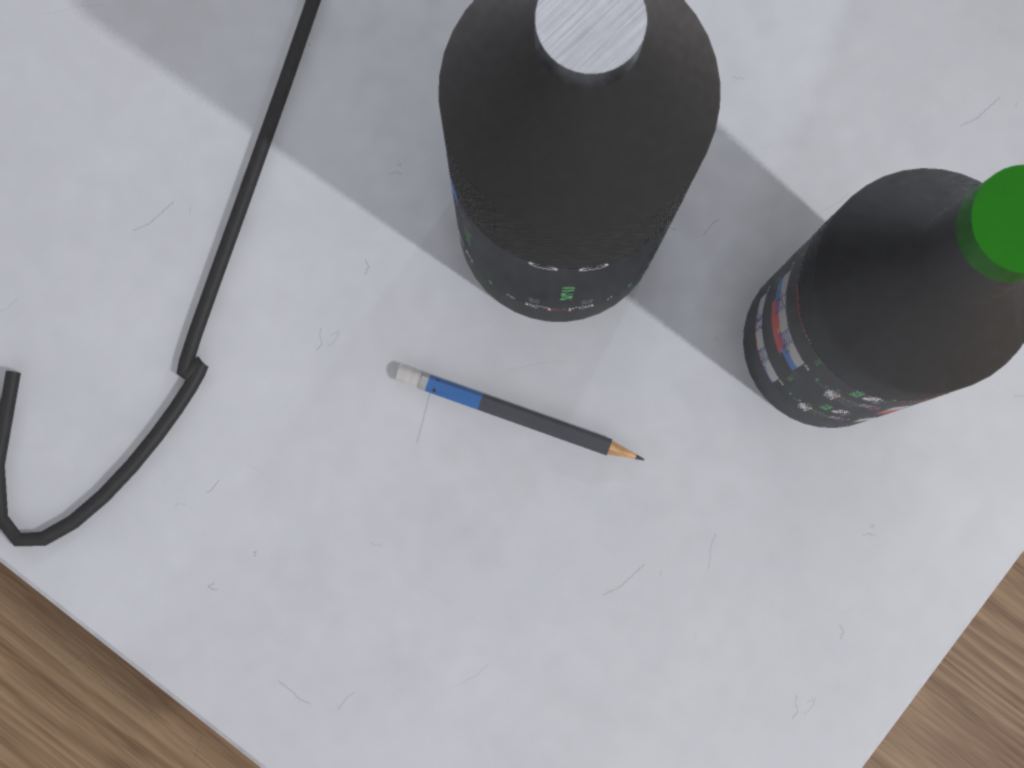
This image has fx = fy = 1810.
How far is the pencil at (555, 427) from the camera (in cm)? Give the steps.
Real size ~ 11.3 cm
Edges: (396, 371), (644, 459)
Size in pixels = sqrt((644 - 396)**2 + (459 - 371)**2) = 263 px
Distance from the camera = focal length * real size / size in pixels = 1810 * 11.3 / 263 = 77.8 cm
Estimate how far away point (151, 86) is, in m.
0.800
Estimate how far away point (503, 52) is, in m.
0.526
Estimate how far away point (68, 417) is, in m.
0.787
